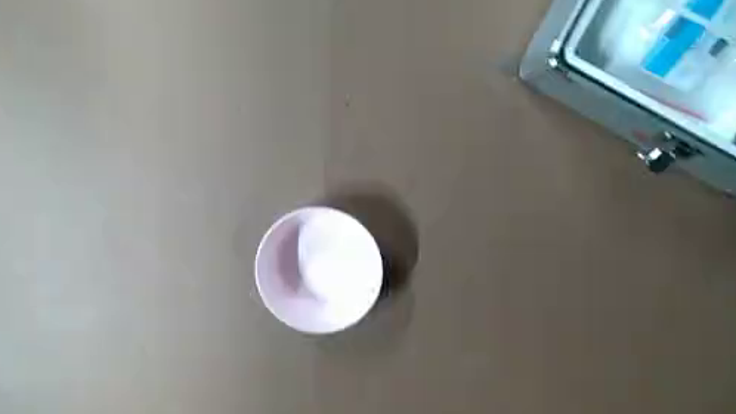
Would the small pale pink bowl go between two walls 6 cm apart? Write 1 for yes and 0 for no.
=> 0
